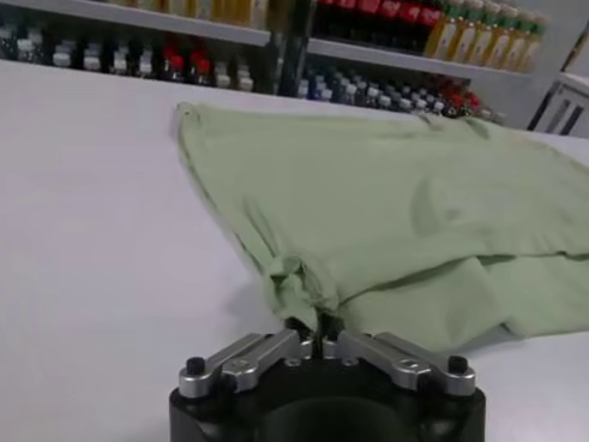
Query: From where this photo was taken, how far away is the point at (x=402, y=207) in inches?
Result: 14.6
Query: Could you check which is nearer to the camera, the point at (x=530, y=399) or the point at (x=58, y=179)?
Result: point at (x=530, y=399)
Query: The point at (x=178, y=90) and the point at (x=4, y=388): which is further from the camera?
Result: point at (x=178, y=90)
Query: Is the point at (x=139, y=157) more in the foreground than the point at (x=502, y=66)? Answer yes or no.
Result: yes
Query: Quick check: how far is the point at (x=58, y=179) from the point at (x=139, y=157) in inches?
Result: 2.7
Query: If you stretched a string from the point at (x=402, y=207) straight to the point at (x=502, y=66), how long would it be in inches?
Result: 51.8
